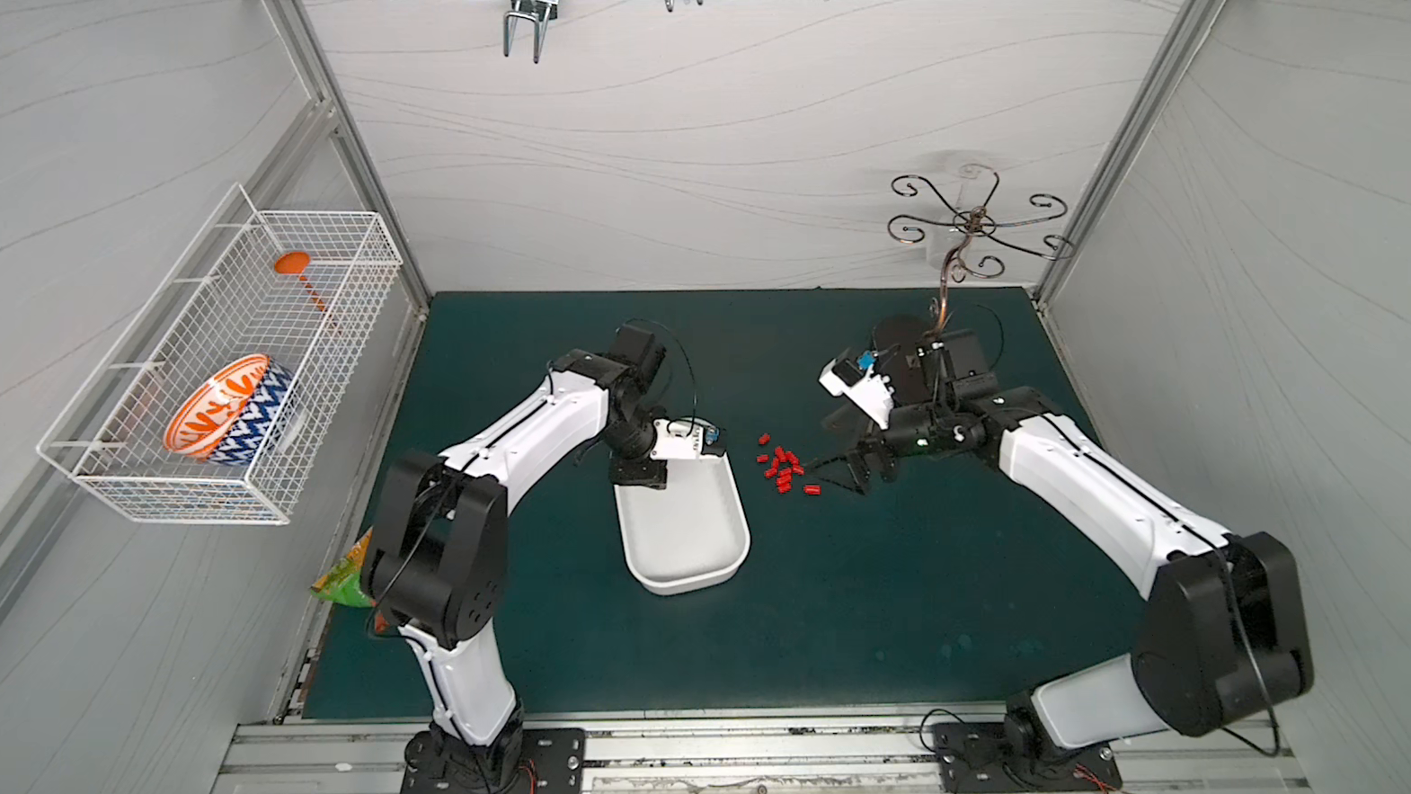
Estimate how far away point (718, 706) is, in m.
0.800
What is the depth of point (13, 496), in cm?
53.3
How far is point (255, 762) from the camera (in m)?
0.763
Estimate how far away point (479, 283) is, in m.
1.234
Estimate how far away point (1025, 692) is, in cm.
66.3
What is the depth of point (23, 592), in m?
0.514
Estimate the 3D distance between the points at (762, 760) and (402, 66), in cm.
101.2
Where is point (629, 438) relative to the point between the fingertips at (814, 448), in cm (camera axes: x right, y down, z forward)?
-22.5, -1.9, -4.9
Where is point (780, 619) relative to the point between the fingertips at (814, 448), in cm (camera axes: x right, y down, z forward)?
-3.8, 23.0, 4.2
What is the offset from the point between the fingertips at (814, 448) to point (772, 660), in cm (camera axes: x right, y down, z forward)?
-5.1, 27.1, 1.4
